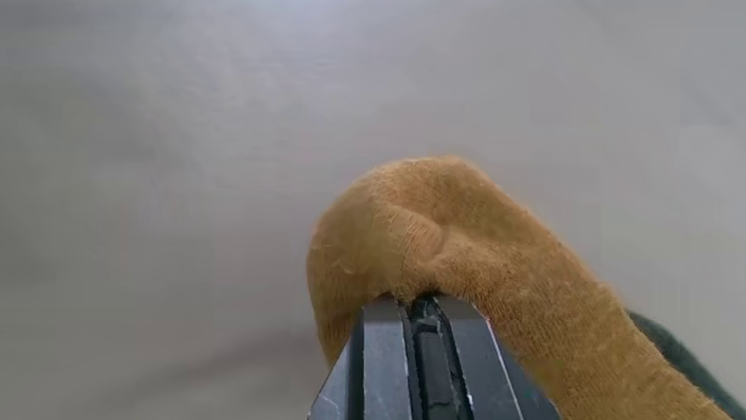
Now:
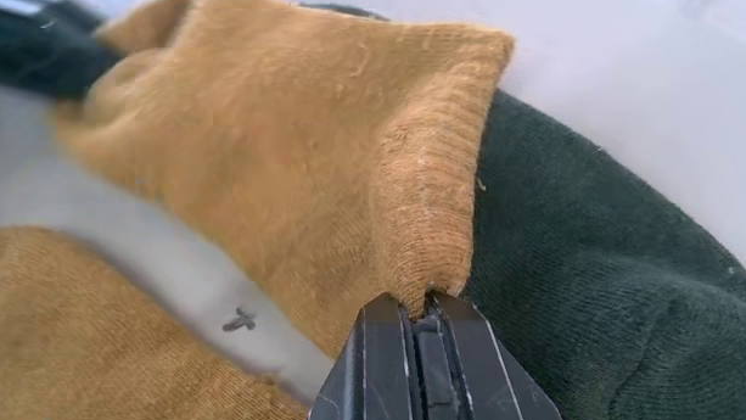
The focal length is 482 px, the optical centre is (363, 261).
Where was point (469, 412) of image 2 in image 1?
on the gripper
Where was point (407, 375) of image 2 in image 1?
on the gripper
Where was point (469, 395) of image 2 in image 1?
on the gripper
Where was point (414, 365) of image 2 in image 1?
on the gripper
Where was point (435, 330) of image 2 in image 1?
on the gripper
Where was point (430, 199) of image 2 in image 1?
moved
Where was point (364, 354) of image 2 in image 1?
on the gripper
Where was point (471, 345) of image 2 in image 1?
on the gripper
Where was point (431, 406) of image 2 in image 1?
on the gripper
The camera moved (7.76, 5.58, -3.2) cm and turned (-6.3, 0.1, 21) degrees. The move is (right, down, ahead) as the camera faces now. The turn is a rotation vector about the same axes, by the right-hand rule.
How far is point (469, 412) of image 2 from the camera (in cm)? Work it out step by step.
In image 1: it moves with the camera, so can't triangulate
Depth by eye ≈ 6.1 cm
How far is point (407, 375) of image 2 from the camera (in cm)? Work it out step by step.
In image 1: it moves with the camera, so can't triangulate
Depth by eye ≈ 6.6 cm
